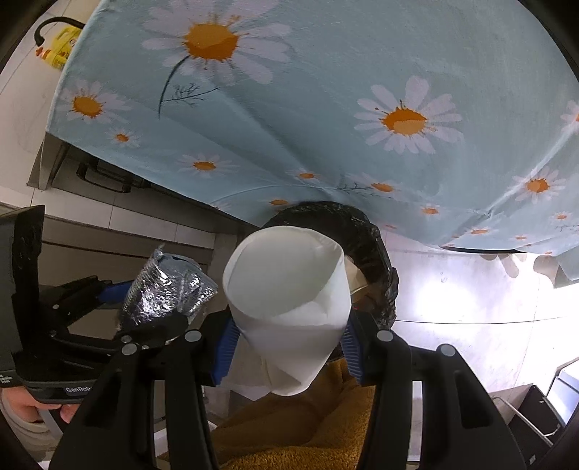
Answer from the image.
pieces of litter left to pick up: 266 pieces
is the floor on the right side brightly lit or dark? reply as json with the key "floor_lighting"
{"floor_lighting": "bright"}
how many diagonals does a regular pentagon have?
a regular pentagon has five diagonals.
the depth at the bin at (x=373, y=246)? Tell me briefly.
It's about 12.1 in away.
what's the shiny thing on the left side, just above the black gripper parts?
a crumpled silver wad
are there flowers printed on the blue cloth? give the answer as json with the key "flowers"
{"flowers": "yes"}
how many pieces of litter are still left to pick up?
there are 266 pieces of litter left to pick up.
